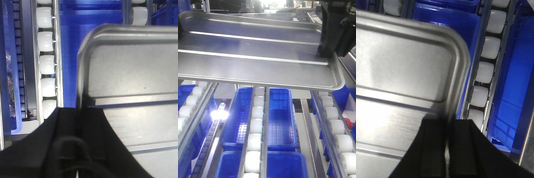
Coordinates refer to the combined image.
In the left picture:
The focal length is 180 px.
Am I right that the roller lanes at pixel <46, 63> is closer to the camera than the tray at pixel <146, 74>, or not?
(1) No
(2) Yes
1
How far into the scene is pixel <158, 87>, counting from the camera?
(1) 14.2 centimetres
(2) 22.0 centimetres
1
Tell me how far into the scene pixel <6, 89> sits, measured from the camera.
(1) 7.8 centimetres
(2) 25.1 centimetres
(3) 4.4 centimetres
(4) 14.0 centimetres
2
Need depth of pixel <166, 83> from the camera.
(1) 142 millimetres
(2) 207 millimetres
1
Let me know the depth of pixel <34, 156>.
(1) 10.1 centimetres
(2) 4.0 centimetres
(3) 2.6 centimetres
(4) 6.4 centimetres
4
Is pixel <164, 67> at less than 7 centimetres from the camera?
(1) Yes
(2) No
2
